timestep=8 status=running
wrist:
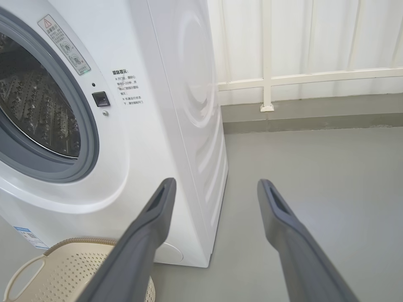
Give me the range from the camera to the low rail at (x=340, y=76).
Seen from the camera, the low rail at (x=340, y=76) lies at a depth of 91.6 centimetres.
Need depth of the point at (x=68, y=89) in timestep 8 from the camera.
The range from the camera to the point at (x=68, y=89) in timestep 8 is 30.9 centimetres.
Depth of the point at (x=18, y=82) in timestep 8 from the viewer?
The depth at the point at (x=18, y=82) in timestep 8 is 51.0 centimetres.
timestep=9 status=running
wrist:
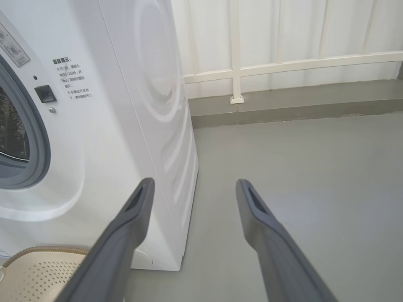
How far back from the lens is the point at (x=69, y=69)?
The point at (x=69, y=69) appears at a camera distance of 21.5 centimetres.
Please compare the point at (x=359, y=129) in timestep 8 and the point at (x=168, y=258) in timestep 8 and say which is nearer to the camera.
Looking at the point at (x=359, y=129) in timestep 8 and the point at (x=168, y=258) in timestep 8, what sits nearer the lens is the point at (x=168, y=258) in timestep 8.
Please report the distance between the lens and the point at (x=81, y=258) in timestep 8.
The camera sees the point at (x=81, y=258) in timestep 8 at a depth of 53.2 centimetres.
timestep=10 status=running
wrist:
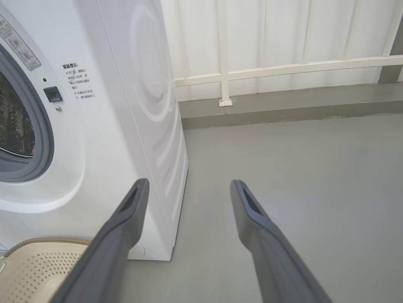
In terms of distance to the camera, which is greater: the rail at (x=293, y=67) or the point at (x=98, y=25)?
Of the rail at (x=293, y=67) and the point at (x=98, y=25), the more remote from the camera is the rail at (x=293, y=67).
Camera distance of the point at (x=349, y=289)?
The camera sees the point at (x=349, y=289) at a depth of 44.3 centimetres.
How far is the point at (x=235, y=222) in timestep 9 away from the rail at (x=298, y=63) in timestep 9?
In the real scene, the point at (x=235, y=222) in timestep 9 and the rail at (x=298, y=63) in timestep 9 are separated by 77.3 centimetres, point to point.
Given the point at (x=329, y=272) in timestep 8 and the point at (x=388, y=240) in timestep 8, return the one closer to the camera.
The nearer to the camera, of the point at (x=329, y=272) in timestep 8 and the point at (x=388, y=240) in timestep 8, is the point at (x=329, y=272) in timestep 8.
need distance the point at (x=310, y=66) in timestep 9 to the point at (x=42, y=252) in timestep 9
Straight-line distance, the point at (x=310, y=66) in timestep 9 to the point at (x=42, y=252) in timestep 9: 115.8 centimetres.
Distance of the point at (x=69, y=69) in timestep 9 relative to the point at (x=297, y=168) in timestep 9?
The estimated distance from the point at (x=69, y=69) in timestep 9 to the point at (x=297, y=168) in timestep 9 is 72.3 centimetres.
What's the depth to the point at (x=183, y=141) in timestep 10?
From where the picture was taken, the point at (x=183, y=141) in timestep 10 is about 75.6 centimetres away.
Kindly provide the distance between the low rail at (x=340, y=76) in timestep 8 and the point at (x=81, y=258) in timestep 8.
As the crow flies, the low rail at (x=340, y=76) in timestep 8 to the point at (x=81, y=258) in timestep 8 is 119.0 centimetres.
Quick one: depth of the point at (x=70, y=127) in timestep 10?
As far as I can tell, the point at (x=70, y=127) in timestep 10 is 31.5 centimetres from the camera.
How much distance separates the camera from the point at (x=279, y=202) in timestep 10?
As far as I can tell, the point at (x=279, y=202) in timestep 10 is 65.6 centimetres from the camera.
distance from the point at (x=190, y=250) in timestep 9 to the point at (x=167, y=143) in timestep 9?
The 3D distance between the point at (x=190, y=250) in timestep 9 and the point at (x=167, y=143) in timestep 9 comes to 29.6 centimetres.
